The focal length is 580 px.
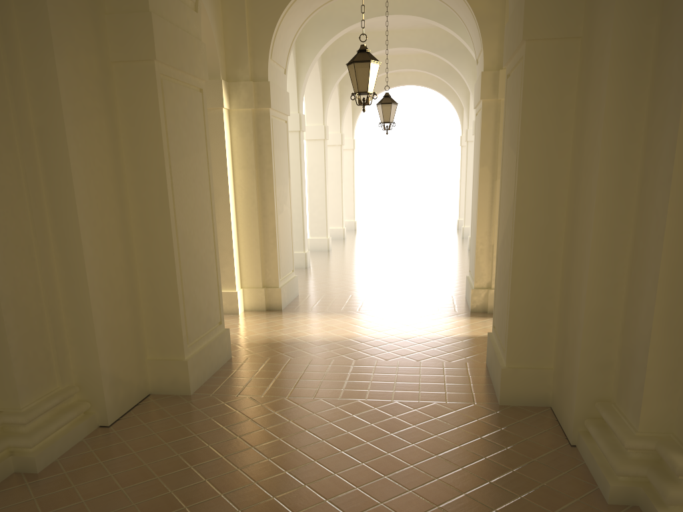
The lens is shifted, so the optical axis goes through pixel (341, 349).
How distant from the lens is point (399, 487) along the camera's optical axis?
4.71 meters

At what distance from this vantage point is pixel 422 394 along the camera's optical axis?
6.69 meters

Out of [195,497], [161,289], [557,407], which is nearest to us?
[195,497]

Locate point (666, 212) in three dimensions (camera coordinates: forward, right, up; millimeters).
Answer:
(3999, 2226, 937)

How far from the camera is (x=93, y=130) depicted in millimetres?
5601

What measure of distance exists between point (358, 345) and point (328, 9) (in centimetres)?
999

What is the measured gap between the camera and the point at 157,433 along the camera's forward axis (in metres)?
5.80

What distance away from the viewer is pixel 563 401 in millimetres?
5660

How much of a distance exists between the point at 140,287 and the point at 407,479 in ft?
12.3

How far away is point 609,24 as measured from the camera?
446 cm

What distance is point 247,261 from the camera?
10849mm

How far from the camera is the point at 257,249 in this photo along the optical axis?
10.8 m

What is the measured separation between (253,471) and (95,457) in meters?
1.53

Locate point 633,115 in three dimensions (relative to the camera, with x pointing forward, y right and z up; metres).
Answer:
(4.52, 2.26, 1.81)

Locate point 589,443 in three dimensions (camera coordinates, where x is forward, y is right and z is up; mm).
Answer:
(5051, 2143, -812)

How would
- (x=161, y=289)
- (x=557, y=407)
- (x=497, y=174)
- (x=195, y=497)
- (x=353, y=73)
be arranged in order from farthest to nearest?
(x=497, y=174) > (x=353, y=73) > (x=161, y=289) > (x=557, y=407) > (x=195, y=497)

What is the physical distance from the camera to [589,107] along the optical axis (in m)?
4.97

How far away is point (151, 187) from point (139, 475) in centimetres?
307

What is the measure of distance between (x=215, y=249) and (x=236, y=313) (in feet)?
10.5

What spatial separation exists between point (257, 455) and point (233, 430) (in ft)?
2.12

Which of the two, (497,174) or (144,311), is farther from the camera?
(497,174)

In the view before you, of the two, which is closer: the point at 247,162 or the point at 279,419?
the point at 279,419

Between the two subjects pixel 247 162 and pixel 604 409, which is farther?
pixel 247 162
